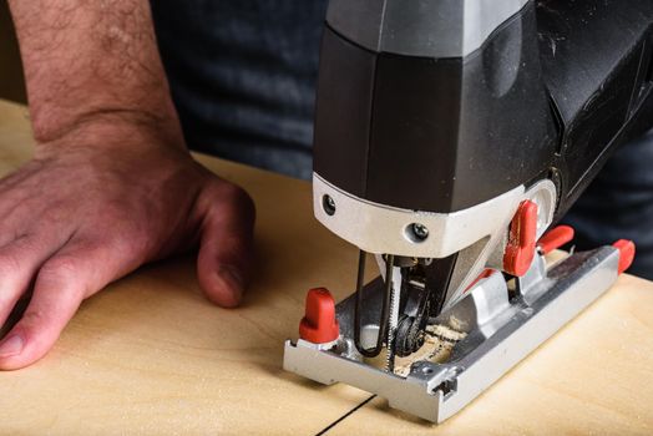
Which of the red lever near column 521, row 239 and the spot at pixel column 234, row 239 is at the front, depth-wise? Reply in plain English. Of the red lever near column 521, row 239 and the spot at pixel column 234, row 239, the shallower in depth is the red lever near column 521, row 239.
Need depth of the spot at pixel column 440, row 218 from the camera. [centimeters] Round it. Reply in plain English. The estimated depth of the spot at pixel column 440, row 218 from the camera is 74 cm.
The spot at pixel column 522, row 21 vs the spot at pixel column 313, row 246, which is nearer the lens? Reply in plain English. Checking the spot at pixel column 522, row 21 against the spot at pixel column 313, row 246, the one with less depth is the spot at pixel column 522, row 21.
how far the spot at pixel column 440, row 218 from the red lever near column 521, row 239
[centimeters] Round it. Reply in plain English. A straight line from the spot at pixel column 440, row 218 to the red lever near column 521, row 239 would be 8 cm long.
